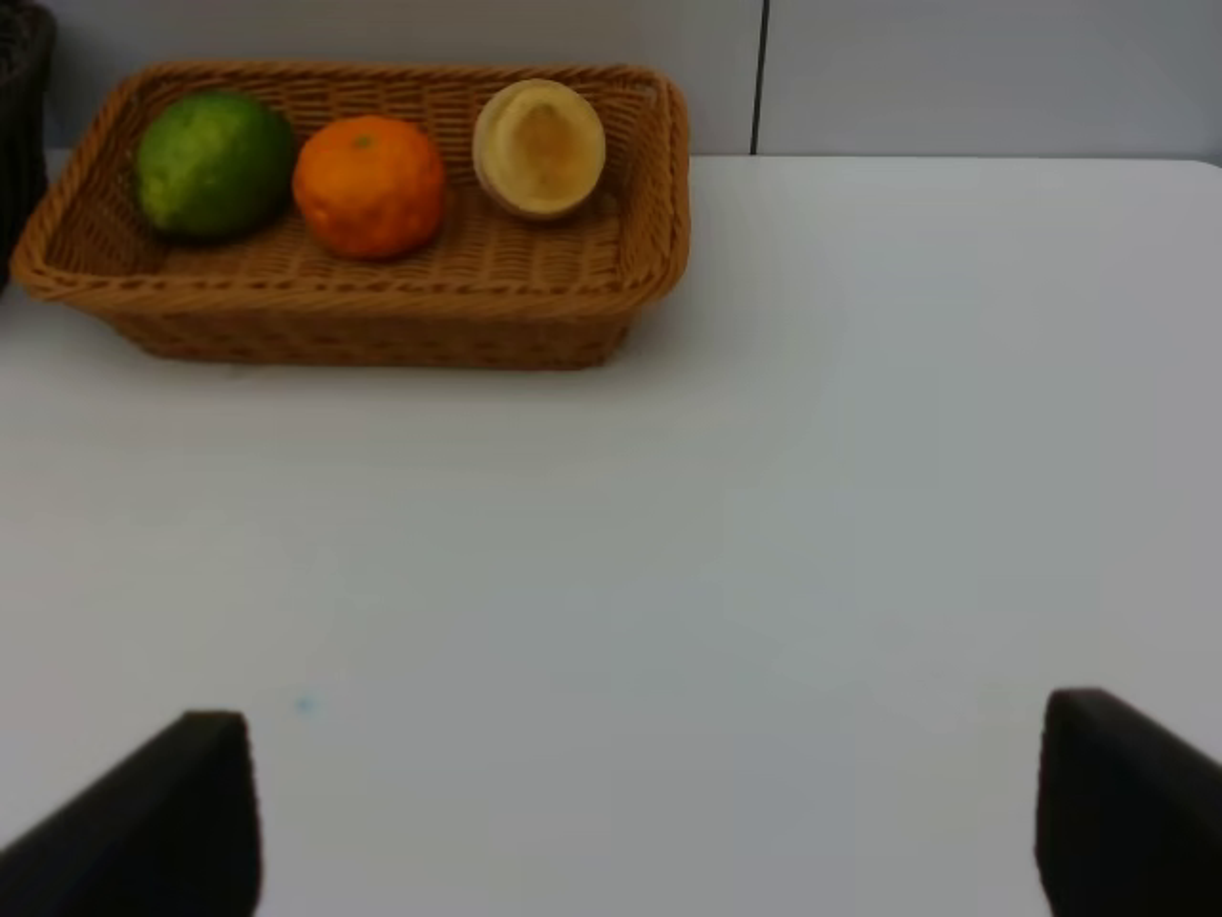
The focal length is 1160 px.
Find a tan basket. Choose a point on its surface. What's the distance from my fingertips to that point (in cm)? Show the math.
Where the fingertips would meet: at (639, 752), depth ≈ 12.0 cm
Tan basket: at (384, 308), depth ≈ 53.4 cm
Forward = object depth − fingertip depth = 53.4 − 12.0 = 41.4 cm
Right of the fingertips ≈ -10.8 cm
Down from the fingertips ≈ -10.1 cm
Distance = √(forward² + right² + down²) = √(41.4² + (-10.8)² + (-10.1)²) = 44.0 cm
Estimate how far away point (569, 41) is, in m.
0.693
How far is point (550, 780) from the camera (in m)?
0.431
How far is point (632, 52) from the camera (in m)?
0.700
